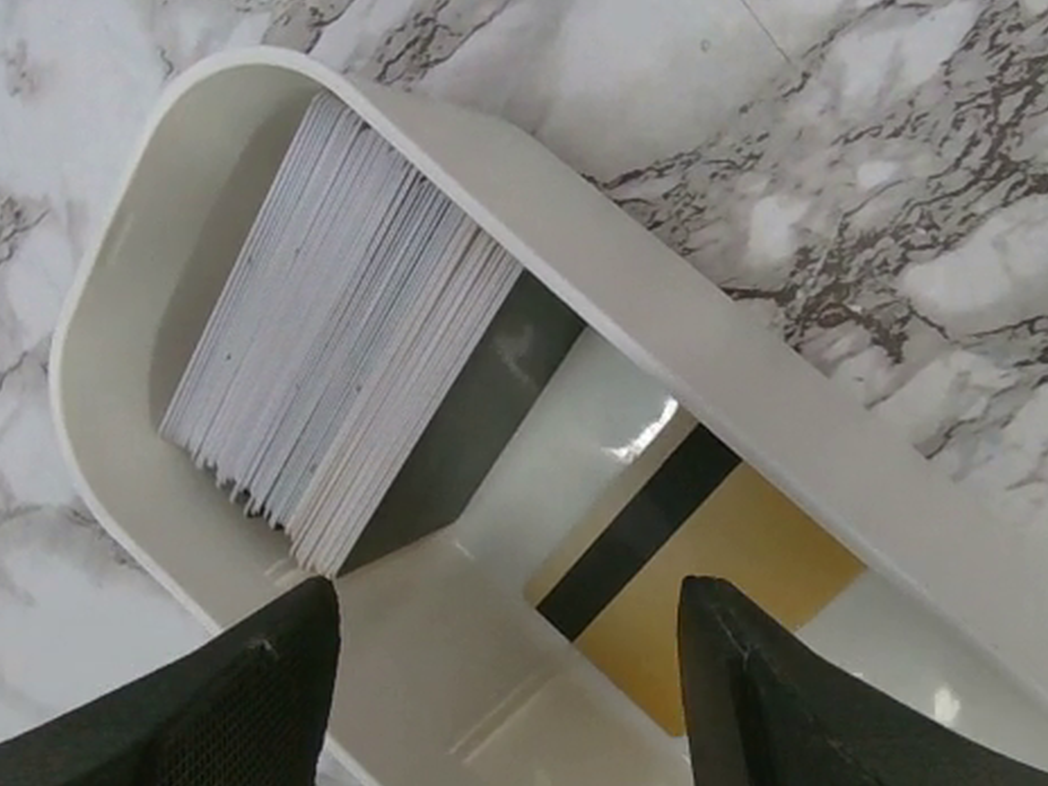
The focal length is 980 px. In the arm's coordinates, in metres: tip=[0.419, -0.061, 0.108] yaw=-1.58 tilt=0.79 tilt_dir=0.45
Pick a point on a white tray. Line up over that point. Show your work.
White tray: at (536, 780)
Where the gripper would land: (677, 490)
Gap right in the image ≈ -0.016 m
Gap up in the image ≈ -0.055 m
Image right, in the arm's axes = (cos(yaw), sin(yaw)) = (cos(-1.58), sin(-1.58)) = (-0.009, -1.000)
Image up, in the arm's axes = (-sin(yaw), cos(yaw)) = (1.000, -0.009)
Move = gap right · image right + gap up · image up = -0.016 · (-0.009, -1.000) + (-0.055) · (1.000, -0.009) = (-0.055, 0.016) m
Goal = tip + move = (0.419, -0.061) + (-0.055, 0.016) = (0.364, -0.045) m
Distance to move = √((-0.055)² + 0.016²) = 0.057 m
Already lined up (within 0.02 m)? 0.057 ≥ 0.02, so no
